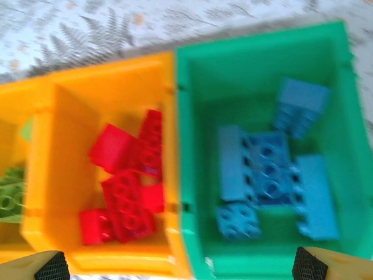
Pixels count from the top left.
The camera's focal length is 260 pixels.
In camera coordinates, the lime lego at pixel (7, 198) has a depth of 254 millimeters.
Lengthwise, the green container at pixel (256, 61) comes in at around 171 millimeters.
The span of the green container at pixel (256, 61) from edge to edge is 117 millimeters.
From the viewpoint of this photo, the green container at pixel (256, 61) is 206 millimeters away.
